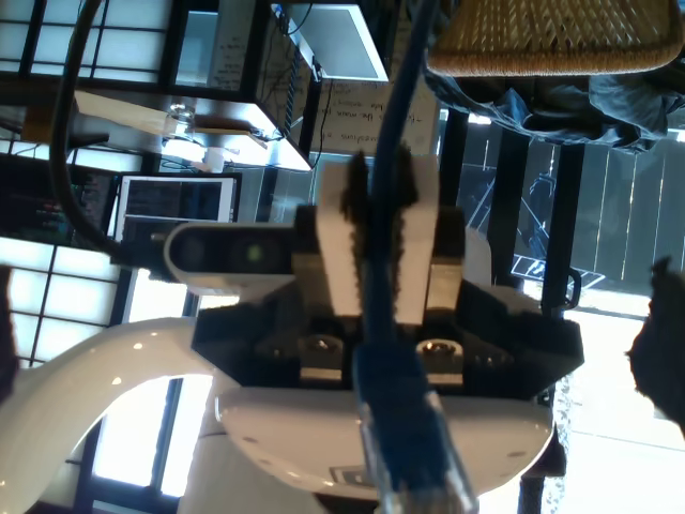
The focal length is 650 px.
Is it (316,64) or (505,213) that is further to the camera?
(505,213)

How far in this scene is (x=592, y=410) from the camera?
3.27 meters

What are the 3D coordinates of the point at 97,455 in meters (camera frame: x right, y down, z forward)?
(-1.050, 0.843, 2.855)

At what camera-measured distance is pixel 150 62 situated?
8.609ft

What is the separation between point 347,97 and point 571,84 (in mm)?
1017

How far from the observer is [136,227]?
2.35m

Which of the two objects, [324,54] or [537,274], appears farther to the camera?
[537,274]

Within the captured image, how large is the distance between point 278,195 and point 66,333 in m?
1.07

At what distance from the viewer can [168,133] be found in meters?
2.12

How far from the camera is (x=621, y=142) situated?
6.406 ft

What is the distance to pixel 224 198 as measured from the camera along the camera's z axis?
7.283 ft

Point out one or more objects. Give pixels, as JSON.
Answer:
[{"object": "plug", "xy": [412, 451]}]

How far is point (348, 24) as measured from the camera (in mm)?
1763

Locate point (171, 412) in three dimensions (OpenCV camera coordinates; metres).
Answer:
(-0.724, 0.652, 2.820)

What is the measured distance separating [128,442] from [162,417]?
0.19m

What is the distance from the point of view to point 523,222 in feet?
9.12

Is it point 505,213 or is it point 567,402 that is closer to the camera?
point 505,213

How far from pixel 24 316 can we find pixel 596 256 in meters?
2.83
